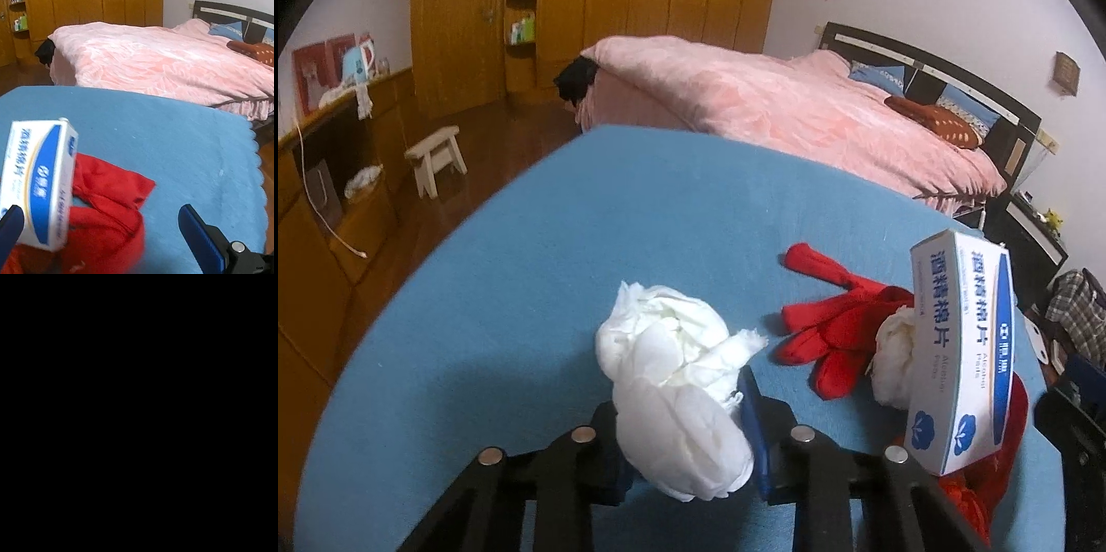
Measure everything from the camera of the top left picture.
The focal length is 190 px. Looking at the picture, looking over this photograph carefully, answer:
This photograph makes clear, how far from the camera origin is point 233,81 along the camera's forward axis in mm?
701

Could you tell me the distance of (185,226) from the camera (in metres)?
0.100

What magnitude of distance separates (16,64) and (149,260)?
3.520 meters

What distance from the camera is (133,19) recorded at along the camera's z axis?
9.335 ft

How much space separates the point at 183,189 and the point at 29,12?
9.920 ft

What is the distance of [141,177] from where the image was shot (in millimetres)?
213

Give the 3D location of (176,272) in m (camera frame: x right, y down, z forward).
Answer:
(0.041, 0.117, 0.136)

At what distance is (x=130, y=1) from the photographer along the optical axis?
2.627 meters

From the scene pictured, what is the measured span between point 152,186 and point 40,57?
5.755 ft

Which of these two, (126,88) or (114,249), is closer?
(114,249)

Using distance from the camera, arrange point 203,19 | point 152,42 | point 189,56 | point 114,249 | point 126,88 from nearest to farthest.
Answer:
point 114,249, point 126,88, point 189,56, point 152,42, point 203,19

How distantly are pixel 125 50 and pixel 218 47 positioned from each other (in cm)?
96.0

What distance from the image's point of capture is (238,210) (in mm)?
193

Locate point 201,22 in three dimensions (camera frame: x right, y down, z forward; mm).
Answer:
(887, -1469, 2050)

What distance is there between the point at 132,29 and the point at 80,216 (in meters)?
1.754

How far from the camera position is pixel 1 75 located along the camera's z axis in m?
2.204

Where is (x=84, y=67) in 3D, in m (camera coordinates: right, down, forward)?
(-0.154, -0.217, 0.543)

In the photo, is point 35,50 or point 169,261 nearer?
point 169,261

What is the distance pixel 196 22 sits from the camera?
2050 mm

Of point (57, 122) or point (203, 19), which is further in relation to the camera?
point (203, 19)

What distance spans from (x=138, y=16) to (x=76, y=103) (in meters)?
3.206

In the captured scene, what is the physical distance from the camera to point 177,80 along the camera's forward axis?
59.8 cm

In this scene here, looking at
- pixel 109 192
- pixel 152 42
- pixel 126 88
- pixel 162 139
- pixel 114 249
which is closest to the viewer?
pixel 114 249
